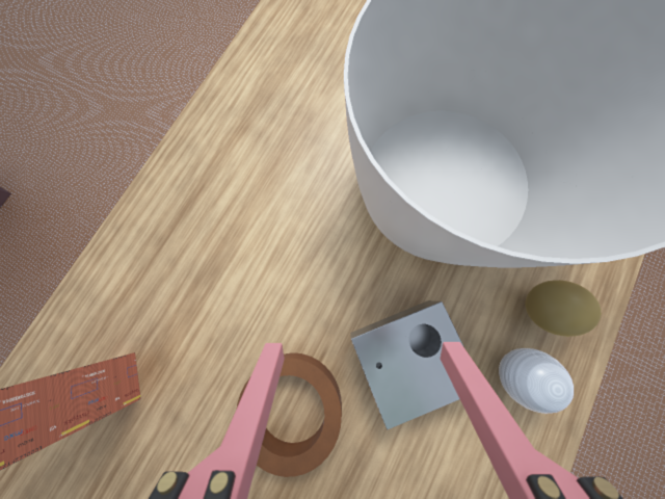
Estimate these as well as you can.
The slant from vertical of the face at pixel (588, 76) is 7 deg.
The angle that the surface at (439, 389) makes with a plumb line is 90 deg.
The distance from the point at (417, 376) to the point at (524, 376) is 97 mm.
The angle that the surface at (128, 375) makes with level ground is 90 deg.
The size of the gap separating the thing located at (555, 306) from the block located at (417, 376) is 85 mm.
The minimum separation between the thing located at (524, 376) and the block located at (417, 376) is 27 mm.
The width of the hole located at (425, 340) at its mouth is 32 mm.
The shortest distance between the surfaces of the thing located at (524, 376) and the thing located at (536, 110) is 92 mm.
